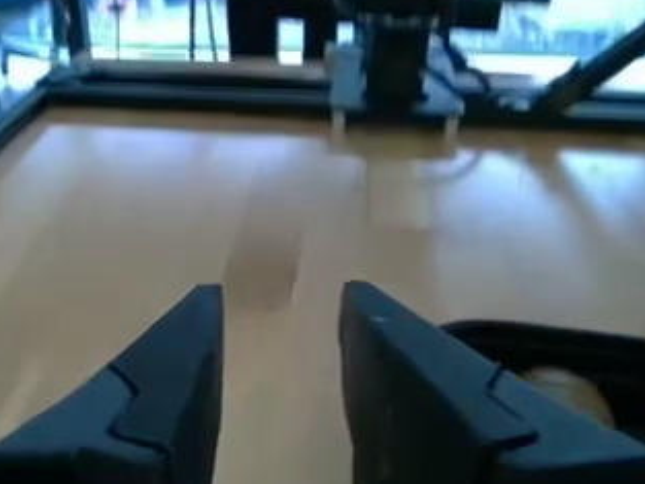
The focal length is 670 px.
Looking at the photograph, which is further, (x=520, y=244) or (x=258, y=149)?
(x=258, y=149)

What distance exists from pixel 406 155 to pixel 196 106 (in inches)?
8.89

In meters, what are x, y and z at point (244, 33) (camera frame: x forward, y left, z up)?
(0.978, 0.119, 0.312)

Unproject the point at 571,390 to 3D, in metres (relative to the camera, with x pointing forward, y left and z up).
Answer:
(0.318, -0.108, -0.065)

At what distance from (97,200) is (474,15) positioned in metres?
0.59

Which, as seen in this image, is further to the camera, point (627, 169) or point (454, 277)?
point (627, 169)

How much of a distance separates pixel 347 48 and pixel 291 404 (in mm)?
516

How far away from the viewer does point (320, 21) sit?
945 mm

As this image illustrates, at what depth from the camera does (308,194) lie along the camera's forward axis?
54.2 cm

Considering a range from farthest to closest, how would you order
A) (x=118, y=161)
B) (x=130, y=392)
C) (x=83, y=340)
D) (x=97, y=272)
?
(x=118, y=161) → (x=97, y=272) → (x=83, y=340) → (x=130, y=392)

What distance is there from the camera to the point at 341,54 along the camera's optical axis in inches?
29.81

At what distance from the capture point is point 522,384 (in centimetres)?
7.5

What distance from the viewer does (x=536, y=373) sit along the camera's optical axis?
336mm

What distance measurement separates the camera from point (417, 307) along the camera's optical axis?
0.43 metres

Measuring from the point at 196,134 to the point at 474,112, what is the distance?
27.1 cm

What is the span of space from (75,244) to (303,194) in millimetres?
185

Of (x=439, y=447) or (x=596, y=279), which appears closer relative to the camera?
(x=439, y=447)

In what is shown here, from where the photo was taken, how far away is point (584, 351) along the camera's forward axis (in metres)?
0.34

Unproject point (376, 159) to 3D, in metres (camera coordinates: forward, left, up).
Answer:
(0.604, -0.045, 0.074)

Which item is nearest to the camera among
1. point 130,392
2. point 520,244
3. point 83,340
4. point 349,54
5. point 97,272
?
point 130,392

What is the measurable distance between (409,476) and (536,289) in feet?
1.30

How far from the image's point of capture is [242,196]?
53.3 cm

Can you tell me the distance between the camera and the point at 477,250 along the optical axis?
49.0cm
